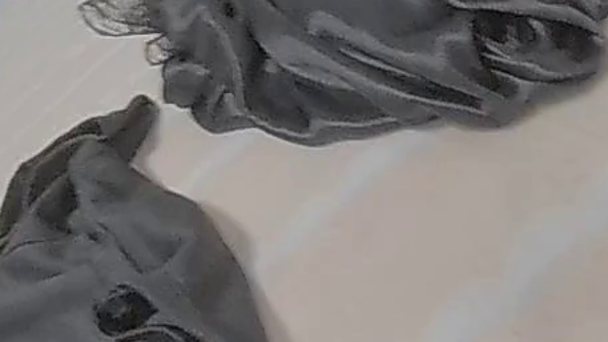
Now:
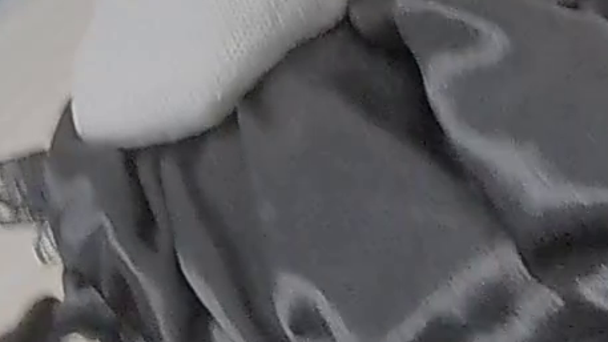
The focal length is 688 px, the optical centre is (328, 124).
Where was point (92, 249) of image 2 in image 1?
[193, 30]
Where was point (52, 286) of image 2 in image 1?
[151, 82]
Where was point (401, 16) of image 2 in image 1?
out of view
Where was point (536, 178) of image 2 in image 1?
out of view
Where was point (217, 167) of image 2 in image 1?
out of view
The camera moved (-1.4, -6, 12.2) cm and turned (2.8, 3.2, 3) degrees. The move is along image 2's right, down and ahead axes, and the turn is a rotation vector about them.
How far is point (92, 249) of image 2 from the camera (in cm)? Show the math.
Match in image 1: (193, 30)
Lens distortion: too large to triangulate
Depth ≈ 18.2 cm
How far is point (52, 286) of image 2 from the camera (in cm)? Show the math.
Match in image 1: (151, 82)
Lens distortion: too large to triangulate
Depth ≈ 27.0 cm
